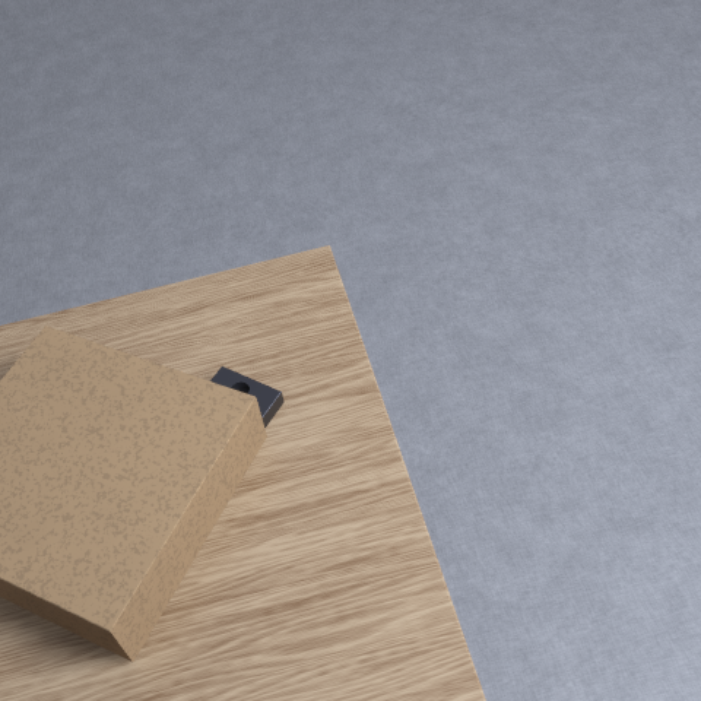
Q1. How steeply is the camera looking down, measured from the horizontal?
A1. Approximately 51°

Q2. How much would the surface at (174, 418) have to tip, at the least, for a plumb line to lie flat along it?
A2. Approximately 90°

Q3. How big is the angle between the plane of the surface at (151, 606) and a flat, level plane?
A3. Approximately 90°

